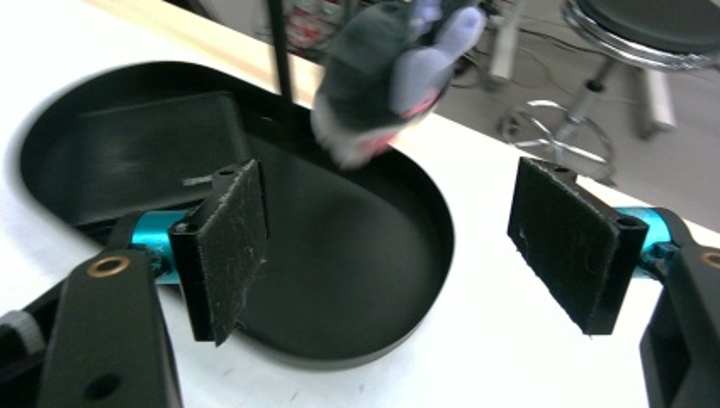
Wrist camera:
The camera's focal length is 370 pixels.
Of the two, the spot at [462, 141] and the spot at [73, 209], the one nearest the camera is the spot at [73, 209].
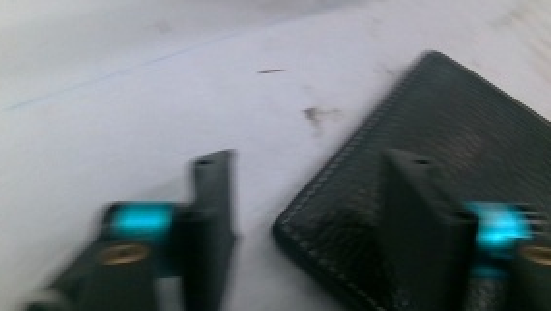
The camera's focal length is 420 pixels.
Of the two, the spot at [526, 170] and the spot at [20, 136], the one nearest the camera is the spot at [20, 136].
